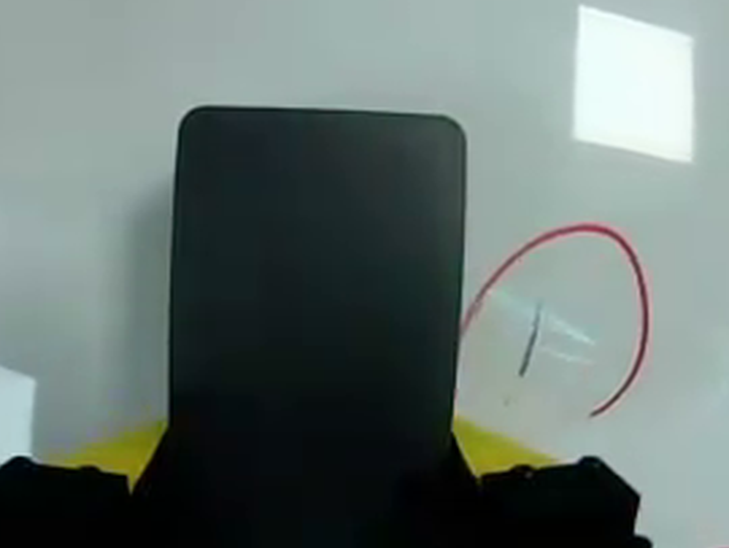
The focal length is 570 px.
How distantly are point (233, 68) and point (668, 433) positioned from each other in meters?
0.143

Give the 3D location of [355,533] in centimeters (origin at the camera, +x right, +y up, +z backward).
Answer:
(-0.1, -4.6, -9.3)

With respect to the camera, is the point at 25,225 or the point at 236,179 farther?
the point at 25,225

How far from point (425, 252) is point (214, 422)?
45 millimetres

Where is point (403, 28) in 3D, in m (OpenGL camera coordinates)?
(0.010, 0.057, -0.125)

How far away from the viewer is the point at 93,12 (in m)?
0.121

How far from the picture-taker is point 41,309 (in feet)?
0.406

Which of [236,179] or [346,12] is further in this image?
[346,12]

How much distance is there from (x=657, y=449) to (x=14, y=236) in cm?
17.4

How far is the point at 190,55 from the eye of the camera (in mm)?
123

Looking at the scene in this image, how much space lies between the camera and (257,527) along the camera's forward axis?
9.2 cm

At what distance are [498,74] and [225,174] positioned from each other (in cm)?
7.3

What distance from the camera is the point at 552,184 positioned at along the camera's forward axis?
12.8 centimetres

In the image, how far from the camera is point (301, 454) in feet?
0.301

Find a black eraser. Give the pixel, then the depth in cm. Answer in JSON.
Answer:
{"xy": [314, 379], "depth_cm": 9.1}

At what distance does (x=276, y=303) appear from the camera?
0.090 metres

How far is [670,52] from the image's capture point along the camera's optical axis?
0.419 feet
